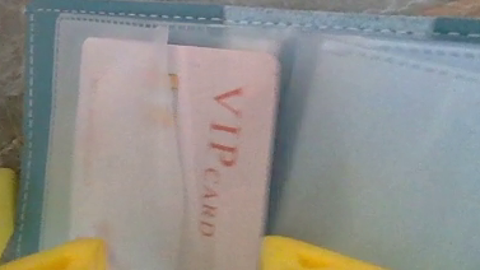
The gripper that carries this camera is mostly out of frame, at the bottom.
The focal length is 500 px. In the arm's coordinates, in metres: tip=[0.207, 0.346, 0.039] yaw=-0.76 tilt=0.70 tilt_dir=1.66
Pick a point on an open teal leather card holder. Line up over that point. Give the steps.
Open teal leather card holder: pixel (304, 140)
Going straight down, the gripper lands at: (221, 236)
Offset right in the picture ≈ 0.016 m
Offset up in the picture ≈ 0.021 m
Picture right, in the arm's axes = (cos(yaw), sin(yaw)) = (cos(-0.76), sin(-0.76)) = (0.725, -0.689)
Picture up, in the arm's axes = (-sin(yaw), cos(yaw)) = (0.689, 0.725)
Move = offset right · picture right + offset up · picture up = 0.016 · (0.725, -0.689) + 0.021 · (0.689, 0.725) = (0.026, 0.004) m
New position = tip + move = (0.207, 0.346) + (0.026, 0.004) = (0.233, 0.350) m
Distance to move = √(0.026² + 0.004²) = 0.026 m
Lined up before moving (within 0.02 m)? 0.026 ≥ 0.02, so no
